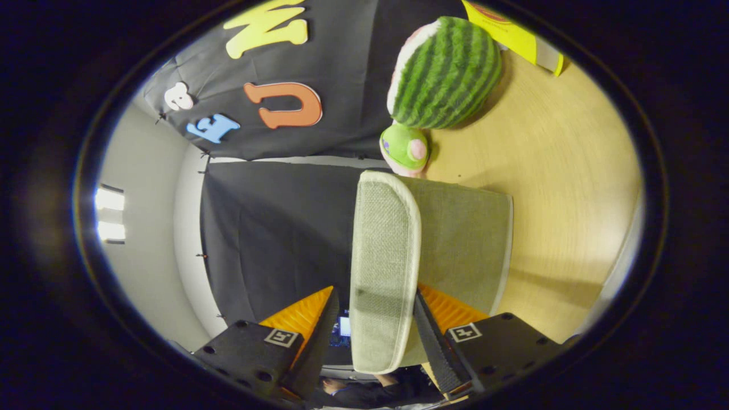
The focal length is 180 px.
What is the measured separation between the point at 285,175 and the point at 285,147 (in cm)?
18.6

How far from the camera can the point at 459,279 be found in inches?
5.33

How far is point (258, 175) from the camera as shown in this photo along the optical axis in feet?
3.014

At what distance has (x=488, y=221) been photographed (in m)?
0.148

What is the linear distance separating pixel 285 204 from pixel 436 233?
0.926 metres

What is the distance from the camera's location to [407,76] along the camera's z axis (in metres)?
0.170

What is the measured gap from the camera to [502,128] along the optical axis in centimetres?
16.8

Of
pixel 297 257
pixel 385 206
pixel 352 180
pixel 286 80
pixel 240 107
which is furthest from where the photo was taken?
pixel 352 180

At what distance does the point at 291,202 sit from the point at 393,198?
0.910 metres

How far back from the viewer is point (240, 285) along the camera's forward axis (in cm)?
75.5

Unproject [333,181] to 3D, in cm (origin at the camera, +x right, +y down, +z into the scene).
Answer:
(-19.6, -16.0, 96.7)

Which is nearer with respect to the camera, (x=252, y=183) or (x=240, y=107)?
(x=240, y=107)

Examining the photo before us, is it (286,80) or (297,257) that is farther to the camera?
(297,257)

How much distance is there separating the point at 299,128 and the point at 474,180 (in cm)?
74.0

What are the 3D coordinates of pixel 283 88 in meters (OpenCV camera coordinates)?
(-0.290, -0.460, 0.434)

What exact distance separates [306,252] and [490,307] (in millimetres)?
869

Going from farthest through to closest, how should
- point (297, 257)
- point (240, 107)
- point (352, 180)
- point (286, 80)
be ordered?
point (352, 180), point (297, 257), point (240, 107), point (286, 80)

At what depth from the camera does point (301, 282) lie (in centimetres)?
82.8

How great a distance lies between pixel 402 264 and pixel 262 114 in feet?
2.669

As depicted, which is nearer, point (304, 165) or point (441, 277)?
point (441, 277)

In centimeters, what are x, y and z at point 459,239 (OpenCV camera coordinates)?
(7.2, 3.0, 13.4)

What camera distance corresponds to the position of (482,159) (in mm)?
221

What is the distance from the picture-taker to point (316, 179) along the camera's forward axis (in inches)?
37.74
